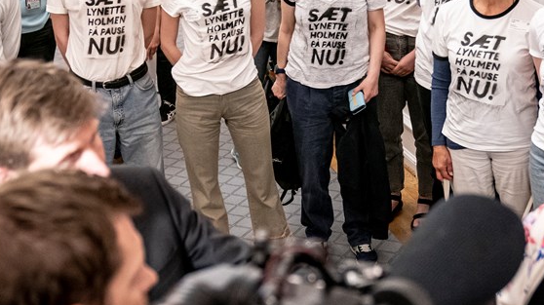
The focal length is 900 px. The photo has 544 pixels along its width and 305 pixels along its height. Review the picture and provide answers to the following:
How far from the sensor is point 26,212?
3.91 ft

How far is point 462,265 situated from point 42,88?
1.01 metres

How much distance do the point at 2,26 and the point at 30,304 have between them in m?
3.11

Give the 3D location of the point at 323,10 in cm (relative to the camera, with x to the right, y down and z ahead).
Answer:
(23, -64, 402)

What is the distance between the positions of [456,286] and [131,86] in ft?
9.98

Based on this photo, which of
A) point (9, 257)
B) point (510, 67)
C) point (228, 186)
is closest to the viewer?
point (9, 257)

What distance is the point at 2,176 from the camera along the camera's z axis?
6.07ft

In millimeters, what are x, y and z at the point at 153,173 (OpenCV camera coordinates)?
(-257, 46, 1967)

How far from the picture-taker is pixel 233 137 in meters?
4.20

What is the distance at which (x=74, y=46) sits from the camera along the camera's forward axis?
13.4 feet

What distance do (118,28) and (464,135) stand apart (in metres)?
1.61

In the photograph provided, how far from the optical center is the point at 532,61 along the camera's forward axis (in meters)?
3.38

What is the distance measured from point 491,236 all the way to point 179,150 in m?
4.66

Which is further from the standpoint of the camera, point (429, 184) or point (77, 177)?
point (429, 184)

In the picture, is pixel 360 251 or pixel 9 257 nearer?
pixel 9 257

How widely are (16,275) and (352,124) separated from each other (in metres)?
3.12

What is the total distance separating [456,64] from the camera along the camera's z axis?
3.51 m

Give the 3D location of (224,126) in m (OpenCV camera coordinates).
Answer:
(-0.34, -0.19, 6.47)

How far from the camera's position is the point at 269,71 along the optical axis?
4.97 m

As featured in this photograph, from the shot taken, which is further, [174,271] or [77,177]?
[174,271]

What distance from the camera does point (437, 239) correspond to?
4.24 feet

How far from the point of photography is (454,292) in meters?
1.25

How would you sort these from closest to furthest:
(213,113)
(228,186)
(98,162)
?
1. (98,162)
2. (213,113)
3. (228,186)
